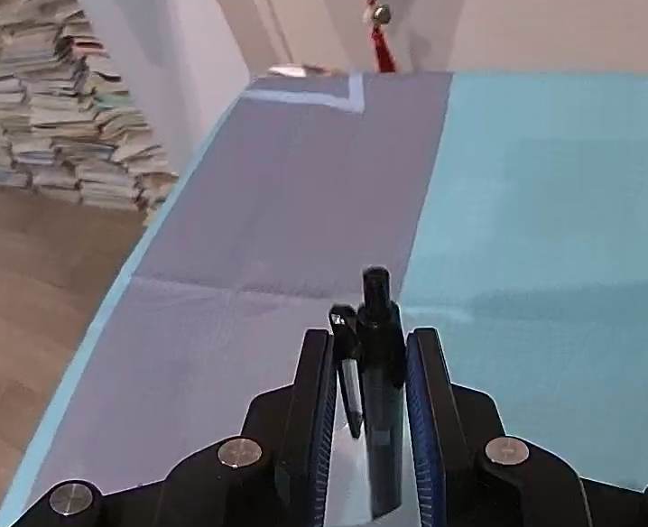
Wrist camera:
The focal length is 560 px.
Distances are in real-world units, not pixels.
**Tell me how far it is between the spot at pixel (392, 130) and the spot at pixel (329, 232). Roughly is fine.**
0.09 meters

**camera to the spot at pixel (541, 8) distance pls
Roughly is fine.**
0.49 meters

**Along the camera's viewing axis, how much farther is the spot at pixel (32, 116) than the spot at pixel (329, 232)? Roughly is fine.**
0.80 meters

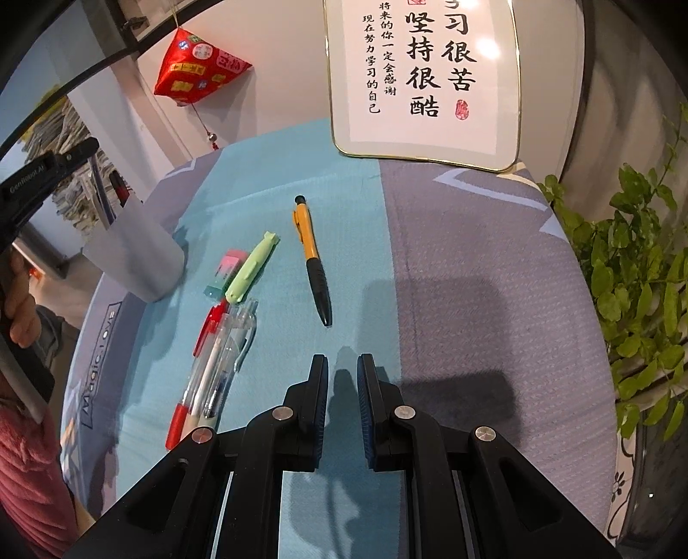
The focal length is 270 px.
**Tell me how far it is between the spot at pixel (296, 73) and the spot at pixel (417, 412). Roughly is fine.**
0.63 meters

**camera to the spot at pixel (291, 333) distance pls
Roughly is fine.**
0.17 meters

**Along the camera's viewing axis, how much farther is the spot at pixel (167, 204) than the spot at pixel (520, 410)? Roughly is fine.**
0.22 meters

